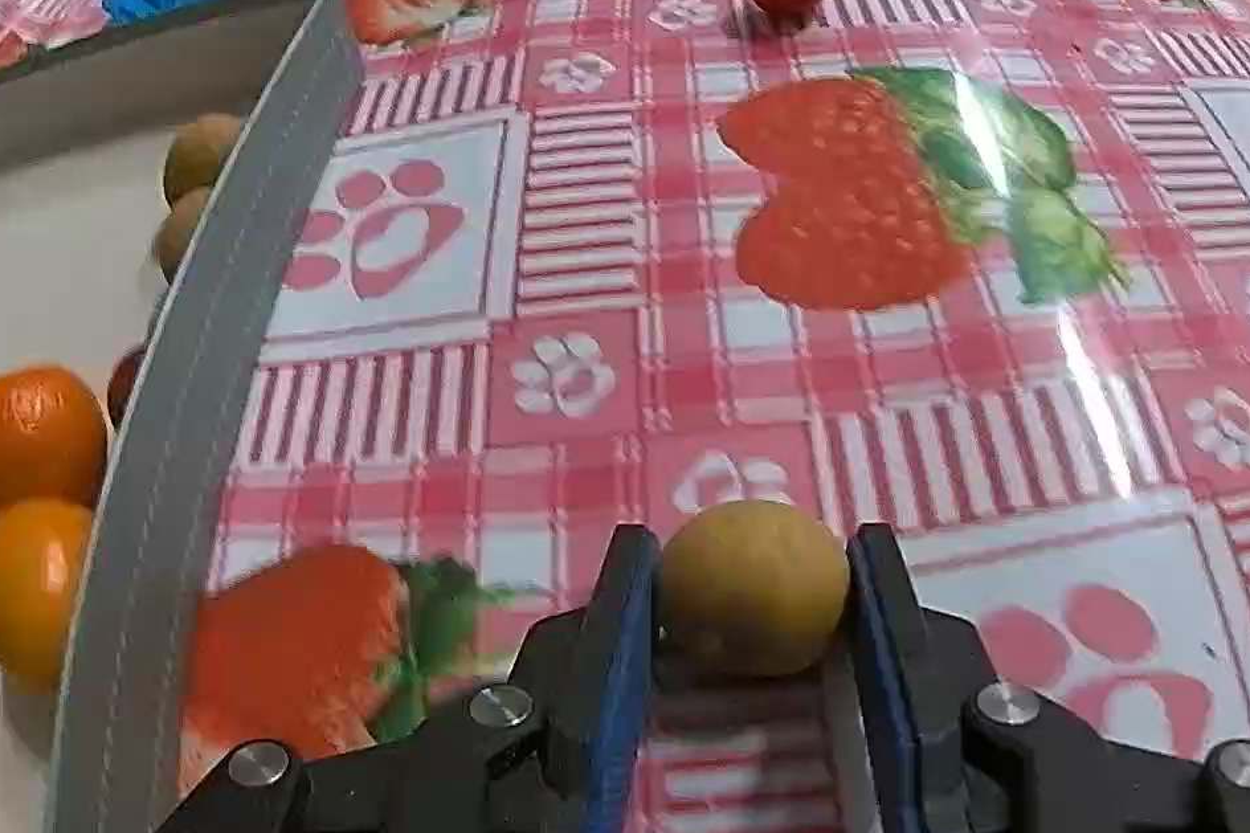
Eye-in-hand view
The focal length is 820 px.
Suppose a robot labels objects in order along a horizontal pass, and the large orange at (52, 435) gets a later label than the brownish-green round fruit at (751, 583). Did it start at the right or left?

right

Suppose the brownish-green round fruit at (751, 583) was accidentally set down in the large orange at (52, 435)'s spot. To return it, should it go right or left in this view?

right

